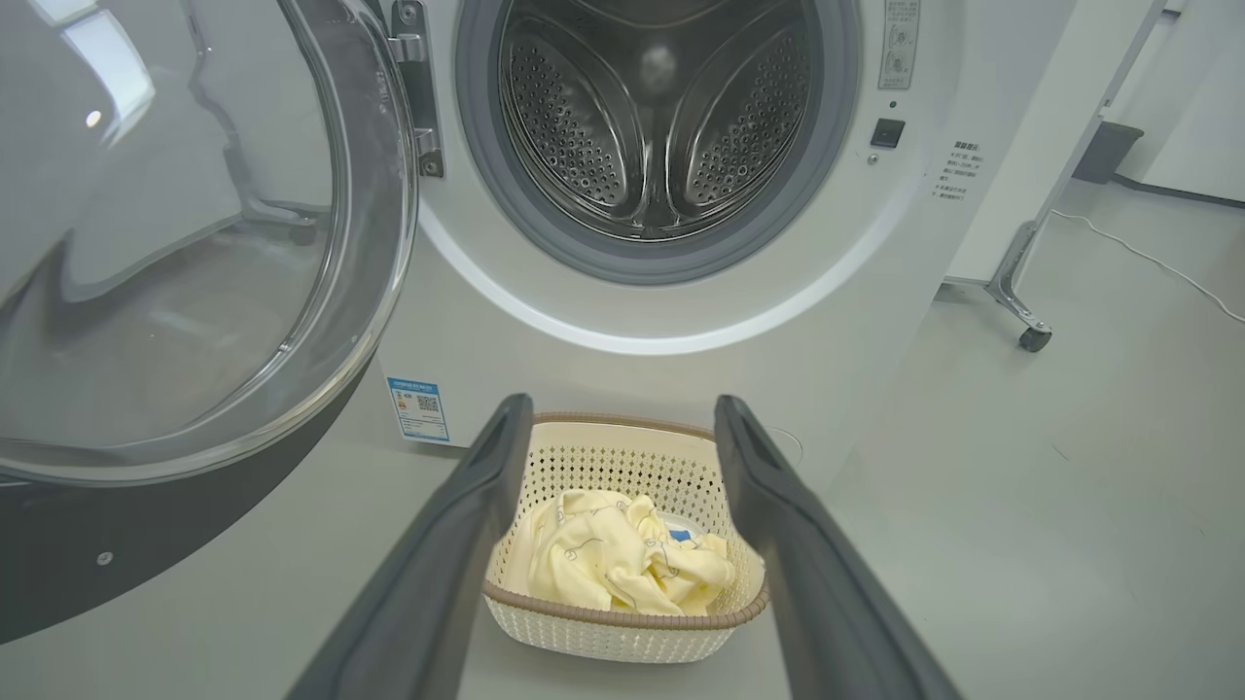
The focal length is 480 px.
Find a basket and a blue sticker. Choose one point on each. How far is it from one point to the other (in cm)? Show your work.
Basket: at (611, 453), depth ≈ 57.9 cm
Blue sticker: at (416, 397), depth ≈ 60.6 cm
Offset in the image plane ≈ 25.6 cm
Depth offset = 60.6 - 57.9 = 2.7 cm
Straight-line distance = √(offset in the image plane² + depth offset²) = √(25.6² + 2.7²) = 25.7 cm
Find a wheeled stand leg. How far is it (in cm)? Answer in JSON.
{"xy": [1035, 338], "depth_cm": 101.3}
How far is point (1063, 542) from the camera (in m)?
0.63
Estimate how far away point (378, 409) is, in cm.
74.0
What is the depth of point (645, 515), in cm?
51.0
